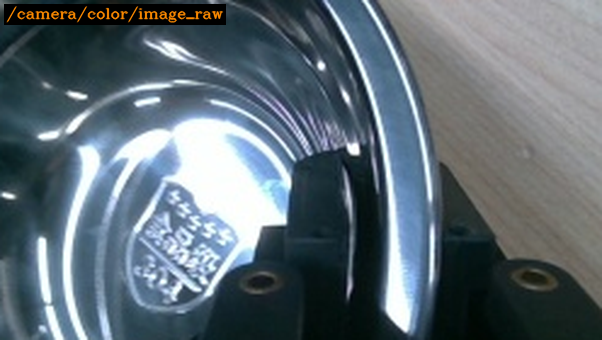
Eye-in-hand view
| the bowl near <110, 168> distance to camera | 14.3 cm |
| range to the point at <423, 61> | 12.4 cm |
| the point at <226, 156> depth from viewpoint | 12.7 cm |
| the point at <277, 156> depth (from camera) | 12.0 cm |
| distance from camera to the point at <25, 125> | 14.4 cm |
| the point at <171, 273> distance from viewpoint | 12.7 cm |
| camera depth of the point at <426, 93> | 12.2 cm |
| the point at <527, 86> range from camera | 11.5 cm |
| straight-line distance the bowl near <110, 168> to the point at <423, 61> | 8.6 cm |
